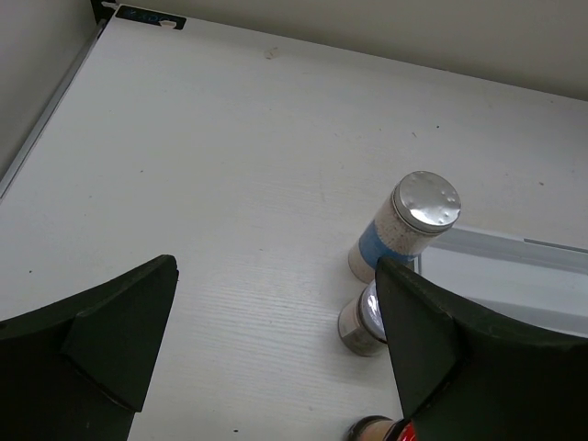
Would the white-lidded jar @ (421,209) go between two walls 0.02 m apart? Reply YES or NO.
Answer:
NO
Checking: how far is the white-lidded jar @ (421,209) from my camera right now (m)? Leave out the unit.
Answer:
0.302
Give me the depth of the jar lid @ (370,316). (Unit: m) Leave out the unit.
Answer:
0.312
